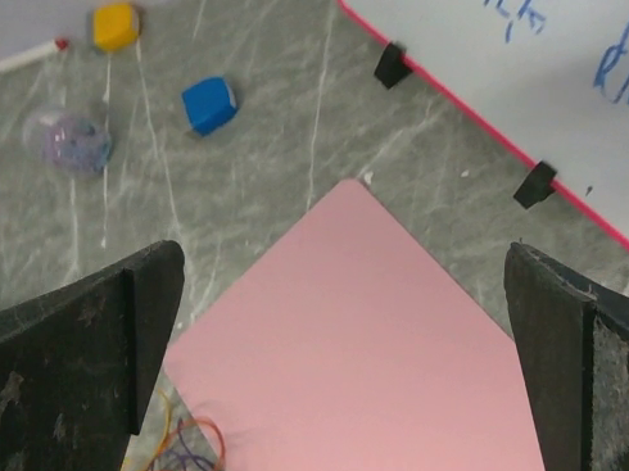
**Question:** For a person standing where the camera is and facing the same way, which hand, left or right, is farther from the blue eraser?
**Answer:** right

**Question:** Would a gripper starting at the right edge of the image have more or less risk of hitting the blue eraser than one at the left edge?
**Answer:** less

